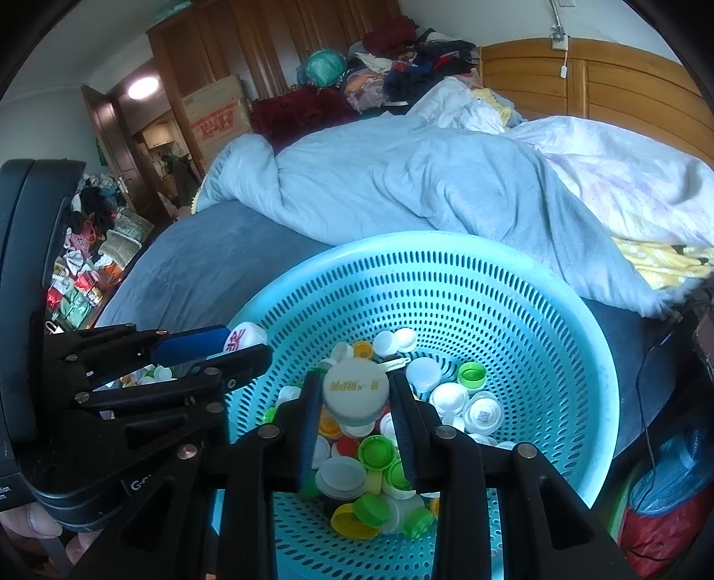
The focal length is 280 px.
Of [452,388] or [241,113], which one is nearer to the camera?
[452,388]

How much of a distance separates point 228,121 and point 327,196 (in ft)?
4.43

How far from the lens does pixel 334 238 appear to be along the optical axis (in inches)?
22.33

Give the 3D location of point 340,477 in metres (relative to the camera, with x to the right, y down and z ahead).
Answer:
(-0.009, 0.137, 0.193)

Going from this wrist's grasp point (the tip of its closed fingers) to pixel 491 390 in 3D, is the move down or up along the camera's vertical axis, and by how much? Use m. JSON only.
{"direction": "down", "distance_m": 0.051}

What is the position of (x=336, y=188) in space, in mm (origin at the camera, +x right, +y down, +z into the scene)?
(-38, -296, 631)

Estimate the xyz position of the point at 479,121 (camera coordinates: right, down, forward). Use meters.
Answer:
(0.427, -0.627, 0.687)

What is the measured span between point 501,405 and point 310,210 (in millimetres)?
566

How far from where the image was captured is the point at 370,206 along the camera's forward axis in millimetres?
555

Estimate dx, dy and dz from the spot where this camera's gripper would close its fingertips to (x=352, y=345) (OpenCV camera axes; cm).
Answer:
(0.0, 0.9, 20.8)

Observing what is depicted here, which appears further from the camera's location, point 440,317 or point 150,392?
point 440,317

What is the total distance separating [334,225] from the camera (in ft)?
1.87

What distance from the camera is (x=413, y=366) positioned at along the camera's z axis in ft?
0.97

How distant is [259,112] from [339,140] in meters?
0.81

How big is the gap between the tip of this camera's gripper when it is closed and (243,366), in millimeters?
57

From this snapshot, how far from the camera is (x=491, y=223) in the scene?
0.37 meters

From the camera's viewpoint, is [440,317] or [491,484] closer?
[491,484]

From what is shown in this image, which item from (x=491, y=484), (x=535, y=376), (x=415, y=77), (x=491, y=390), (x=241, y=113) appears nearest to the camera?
(x=491, y=484)

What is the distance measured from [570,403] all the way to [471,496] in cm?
18.3

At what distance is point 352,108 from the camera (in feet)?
4.58

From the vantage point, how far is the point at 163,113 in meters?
3.06

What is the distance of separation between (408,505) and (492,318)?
212mm

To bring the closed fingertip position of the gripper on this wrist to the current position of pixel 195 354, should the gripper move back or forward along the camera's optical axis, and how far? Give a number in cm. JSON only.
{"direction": "forward", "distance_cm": 2.1}

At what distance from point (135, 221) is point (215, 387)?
2.27m

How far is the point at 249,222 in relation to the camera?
825 millimetres

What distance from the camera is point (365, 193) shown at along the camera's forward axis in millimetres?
582

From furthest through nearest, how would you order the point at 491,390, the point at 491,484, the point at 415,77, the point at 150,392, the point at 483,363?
1. the point at 415,77
2. the point at 483,363
3. the point at 491,390
4. the point at 150,392
5. the point at 491,484
